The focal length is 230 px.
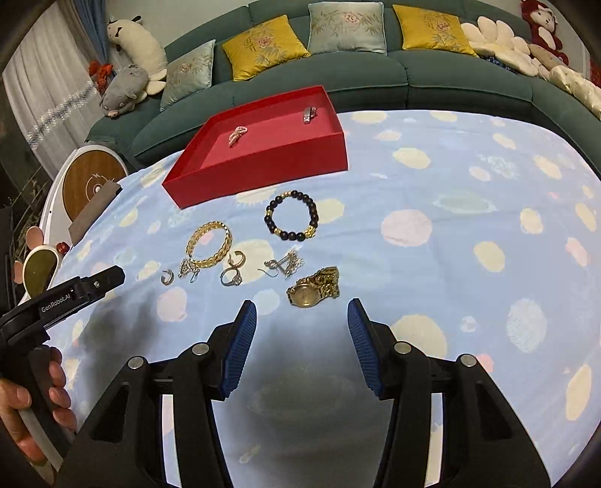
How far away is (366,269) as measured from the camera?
0.179 metres

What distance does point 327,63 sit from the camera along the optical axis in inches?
29.24

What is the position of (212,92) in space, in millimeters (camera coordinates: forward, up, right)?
(906, 751, -437)

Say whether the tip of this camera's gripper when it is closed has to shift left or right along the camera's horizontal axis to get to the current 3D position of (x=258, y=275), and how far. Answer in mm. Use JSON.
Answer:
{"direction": "left", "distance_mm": 39}

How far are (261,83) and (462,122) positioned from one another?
2.697 ft

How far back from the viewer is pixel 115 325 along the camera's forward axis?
20.3cm

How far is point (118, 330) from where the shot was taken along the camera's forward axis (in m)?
0.198

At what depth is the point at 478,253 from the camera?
15.6cm

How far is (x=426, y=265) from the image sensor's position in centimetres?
16.5

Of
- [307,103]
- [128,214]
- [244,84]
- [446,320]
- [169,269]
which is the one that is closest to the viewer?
[446,320]

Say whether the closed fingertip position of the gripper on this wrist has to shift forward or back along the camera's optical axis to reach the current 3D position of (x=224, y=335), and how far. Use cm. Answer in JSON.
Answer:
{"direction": "back", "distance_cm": 4.5}

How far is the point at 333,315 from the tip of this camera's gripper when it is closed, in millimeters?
44

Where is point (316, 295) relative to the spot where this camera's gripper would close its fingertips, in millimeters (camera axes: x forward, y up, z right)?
(42, -3, 11)

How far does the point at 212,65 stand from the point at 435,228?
57.61 inches

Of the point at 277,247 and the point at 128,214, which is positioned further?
the point at 128,214

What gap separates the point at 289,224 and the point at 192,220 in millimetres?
140

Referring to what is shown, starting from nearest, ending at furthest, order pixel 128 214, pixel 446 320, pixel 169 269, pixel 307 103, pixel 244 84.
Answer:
pixel 446 320, pixel 169 269, pixel 128 214, pixel 307 103, pixel 244 84

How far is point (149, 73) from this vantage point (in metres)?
1.037

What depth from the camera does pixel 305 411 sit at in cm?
12.4

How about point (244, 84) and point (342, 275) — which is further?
point (244, 84)

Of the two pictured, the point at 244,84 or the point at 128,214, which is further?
the point at 244,84

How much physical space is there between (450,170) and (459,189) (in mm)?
33

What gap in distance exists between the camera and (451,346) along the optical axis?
0.123m

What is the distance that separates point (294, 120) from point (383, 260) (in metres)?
0.330

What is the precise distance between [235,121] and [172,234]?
285 millimetres

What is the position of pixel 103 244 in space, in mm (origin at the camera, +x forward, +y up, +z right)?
(324, -3, -379)

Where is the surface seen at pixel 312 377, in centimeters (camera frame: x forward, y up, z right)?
(13.8, -9.1, 0.8)
